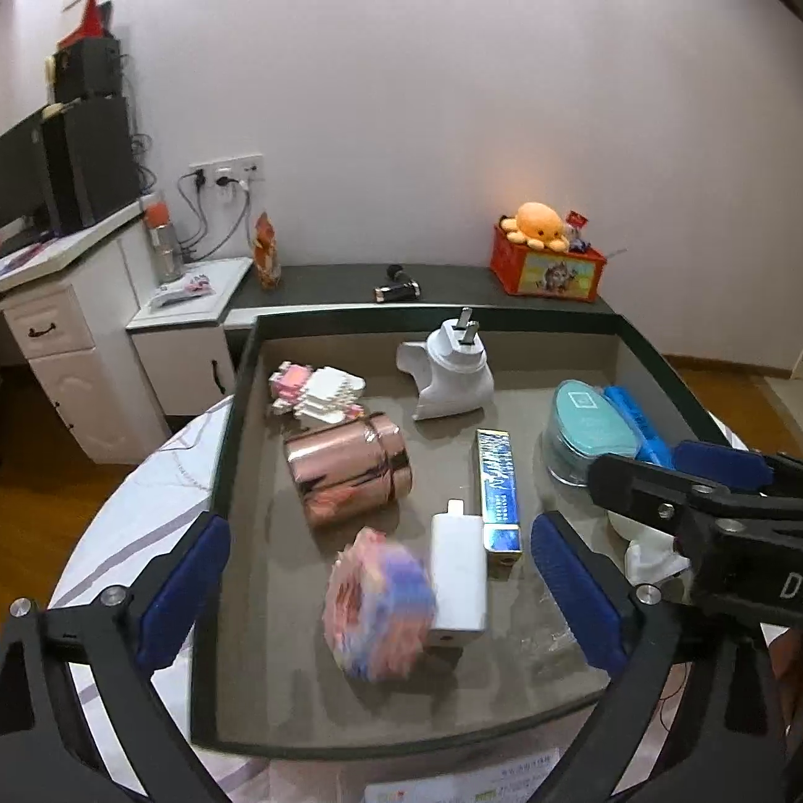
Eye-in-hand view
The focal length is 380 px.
<question>Compared with the spot now at the image centre, does the orange plush slip out of the picture earlier or later when the camera turns left?</question>
<answer>Earlier</answer>
<question>Suppose the image is mirrored top-to-bottom; is the orange plush then positioned higher in it than the white charger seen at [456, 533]?</question>
<answer>No</answer>
<question>Consider two claims. First: the orange plush is farther from the lens than the white charger. Second: the white charger is farther from the lens than the orange plush. Which one is wrong, the second claim or the first claim?</question>
<answer>The second claim</answer>
<question>To get the orange plush sliding away from the rose-gold cup, which side of it do I hit, right or left, camera view?</question>
<answer>Left</answer>
<question>If your eyes travel up the frame, which of the rose-gold cup or the orange plush is the final one they meet?</question>
<answer>The orange plush</answer>
